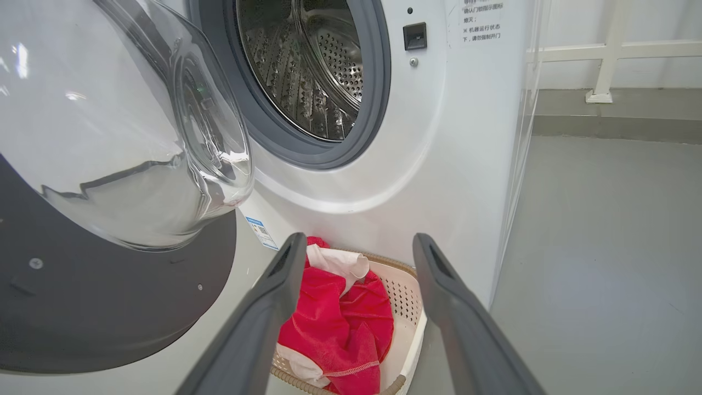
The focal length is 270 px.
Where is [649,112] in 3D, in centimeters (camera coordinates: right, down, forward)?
(92.6, -26.4, 78.4)

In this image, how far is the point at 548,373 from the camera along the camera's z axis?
39.4 cm

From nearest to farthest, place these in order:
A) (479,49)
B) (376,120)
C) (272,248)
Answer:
(479,49) < (376,120) < (272,248)

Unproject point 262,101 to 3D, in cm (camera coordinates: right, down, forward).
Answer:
(-16.8, -18.4, 51.1)

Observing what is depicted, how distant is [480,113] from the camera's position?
25.5 cm

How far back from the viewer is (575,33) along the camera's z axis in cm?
86.4

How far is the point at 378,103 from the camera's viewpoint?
32.4cm

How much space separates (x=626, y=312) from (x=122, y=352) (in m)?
0.69

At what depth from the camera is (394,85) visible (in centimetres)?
30.4

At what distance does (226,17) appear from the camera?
426mm

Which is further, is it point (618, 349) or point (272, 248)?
point (272, 248)

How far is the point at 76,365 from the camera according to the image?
17.8cm

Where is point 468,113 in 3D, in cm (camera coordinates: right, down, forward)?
(11.5, -8.2, 26.0)

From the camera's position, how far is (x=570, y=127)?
0.87 metres

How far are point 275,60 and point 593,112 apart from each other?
3.234 ft

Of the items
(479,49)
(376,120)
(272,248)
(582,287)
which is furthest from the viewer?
(272,248)

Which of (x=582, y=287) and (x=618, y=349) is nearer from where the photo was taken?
(x=618, y=349)

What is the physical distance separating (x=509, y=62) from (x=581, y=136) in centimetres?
91.0

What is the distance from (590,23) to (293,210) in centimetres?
111.2

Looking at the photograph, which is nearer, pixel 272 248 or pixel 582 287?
pixel 582 287

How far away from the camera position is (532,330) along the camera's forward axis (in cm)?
44.8

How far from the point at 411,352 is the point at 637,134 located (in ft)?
3.46

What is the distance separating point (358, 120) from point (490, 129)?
161mm
